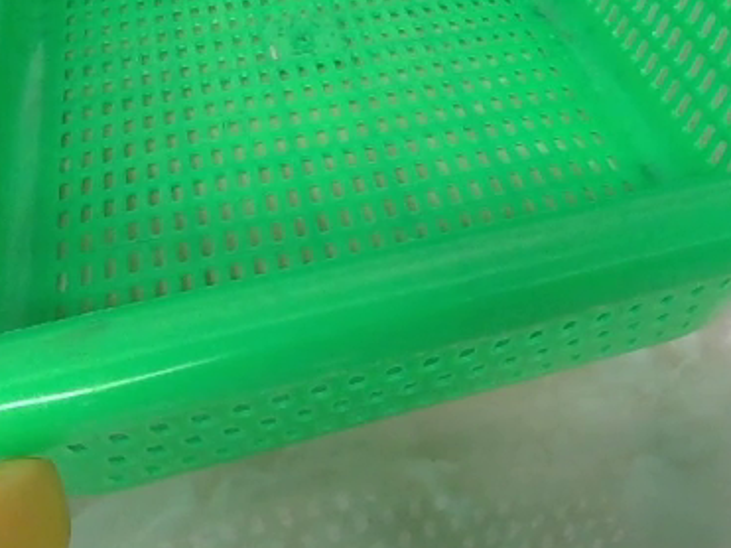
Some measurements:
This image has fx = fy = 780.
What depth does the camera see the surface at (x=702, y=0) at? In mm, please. Looks like 210 mm.
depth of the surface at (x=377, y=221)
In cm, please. It's about 23 cm away.
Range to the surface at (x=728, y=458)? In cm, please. The camera is 18 cm from the surface at (x=728, y=458).
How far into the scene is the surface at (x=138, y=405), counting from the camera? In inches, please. I'd say 4 in.
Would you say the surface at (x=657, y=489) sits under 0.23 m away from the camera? yes
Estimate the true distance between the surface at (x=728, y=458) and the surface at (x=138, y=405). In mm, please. I'd say 145 mm.
